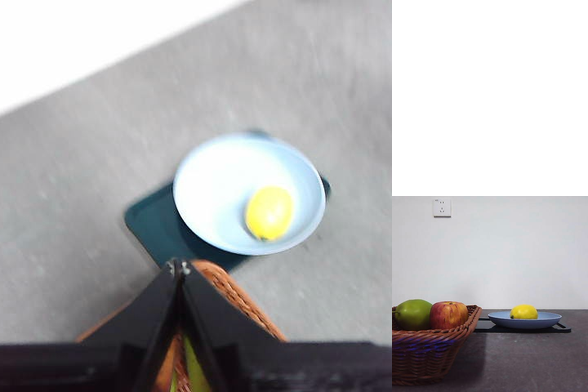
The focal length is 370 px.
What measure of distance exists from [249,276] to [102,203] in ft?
0.784

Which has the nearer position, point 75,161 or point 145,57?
point 75,161

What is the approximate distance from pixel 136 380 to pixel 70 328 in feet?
1.359

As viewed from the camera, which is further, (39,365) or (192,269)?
(192,269)

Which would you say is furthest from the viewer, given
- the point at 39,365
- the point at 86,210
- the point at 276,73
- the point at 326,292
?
the point at 276,73

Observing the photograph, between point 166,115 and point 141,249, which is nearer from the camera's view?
point 141,249

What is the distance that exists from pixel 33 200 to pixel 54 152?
3.98 inches

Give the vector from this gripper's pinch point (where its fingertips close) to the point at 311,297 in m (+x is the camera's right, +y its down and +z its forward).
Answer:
(0.143, 0.095, 0.319)

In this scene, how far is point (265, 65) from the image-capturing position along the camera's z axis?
2.424 ft

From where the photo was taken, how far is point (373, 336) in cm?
42.3

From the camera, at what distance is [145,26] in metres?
0.754

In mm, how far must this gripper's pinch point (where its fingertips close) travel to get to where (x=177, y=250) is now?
363

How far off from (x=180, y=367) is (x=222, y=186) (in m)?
0.331

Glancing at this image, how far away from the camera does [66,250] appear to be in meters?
0.500

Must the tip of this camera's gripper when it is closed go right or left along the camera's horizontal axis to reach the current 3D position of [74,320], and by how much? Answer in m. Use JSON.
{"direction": "left", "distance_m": 0.139}

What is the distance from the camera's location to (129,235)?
0.512m

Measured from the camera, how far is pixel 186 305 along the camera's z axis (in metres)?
0.103

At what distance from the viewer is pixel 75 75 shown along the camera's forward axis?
0.720 m

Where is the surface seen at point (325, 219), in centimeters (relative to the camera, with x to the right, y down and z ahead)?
(17.8, 3.2, 52.1)

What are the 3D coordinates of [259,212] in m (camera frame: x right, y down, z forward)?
(0.077, 0.019, 0.456)

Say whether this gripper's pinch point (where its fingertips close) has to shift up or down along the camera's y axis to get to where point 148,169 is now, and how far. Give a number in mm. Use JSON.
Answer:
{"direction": "up", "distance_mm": 69}

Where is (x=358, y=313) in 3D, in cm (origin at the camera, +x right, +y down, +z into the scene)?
(18.7, 13.6, 43.9)

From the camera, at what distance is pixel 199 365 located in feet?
0.292

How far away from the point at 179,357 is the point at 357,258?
1.332ft

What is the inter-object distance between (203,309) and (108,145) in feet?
1.837

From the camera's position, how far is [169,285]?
0.354 feet

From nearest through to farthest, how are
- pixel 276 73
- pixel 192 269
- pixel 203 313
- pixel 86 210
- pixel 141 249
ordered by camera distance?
pixel 203 313 < pixel 192 269 < pixel 141 249 < pixel 86 210 < pixel 276 73
